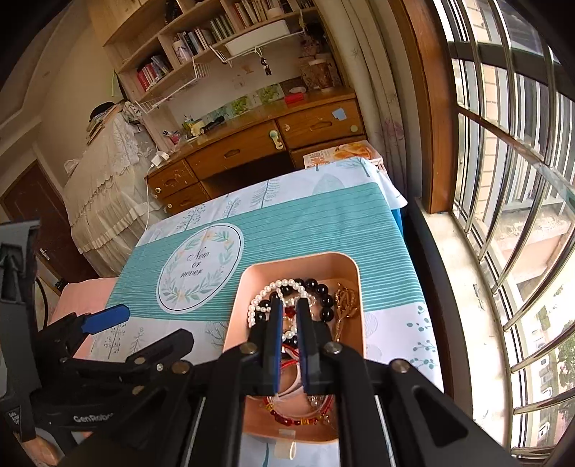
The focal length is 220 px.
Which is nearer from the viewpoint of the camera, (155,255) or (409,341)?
(409,341)

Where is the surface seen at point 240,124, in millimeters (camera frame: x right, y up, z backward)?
(-220, 570, -882)

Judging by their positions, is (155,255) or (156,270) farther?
(155,255)

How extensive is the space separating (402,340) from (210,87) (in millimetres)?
1583

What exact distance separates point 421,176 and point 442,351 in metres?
0.644

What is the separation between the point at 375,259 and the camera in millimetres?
249

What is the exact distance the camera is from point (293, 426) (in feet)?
0.483

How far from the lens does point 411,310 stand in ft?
0.622

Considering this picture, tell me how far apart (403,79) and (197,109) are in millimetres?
1291

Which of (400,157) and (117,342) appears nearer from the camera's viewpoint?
(117,342)

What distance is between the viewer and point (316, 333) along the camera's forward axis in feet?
0.297

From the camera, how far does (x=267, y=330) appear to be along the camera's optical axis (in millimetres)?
93

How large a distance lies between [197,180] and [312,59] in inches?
36.02

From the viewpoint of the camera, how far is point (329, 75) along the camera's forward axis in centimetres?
76.7

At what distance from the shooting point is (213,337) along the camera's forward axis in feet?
0.835

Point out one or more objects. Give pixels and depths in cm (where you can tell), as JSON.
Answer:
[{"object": "bookshelf", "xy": [201, 40]}, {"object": "tray", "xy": [306, 260], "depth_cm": 23.3}]

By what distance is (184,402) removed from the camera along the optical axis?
5.3cm

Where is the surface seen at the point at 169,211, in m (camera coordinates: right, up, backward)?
(-0.744, 0.224, -1.215)
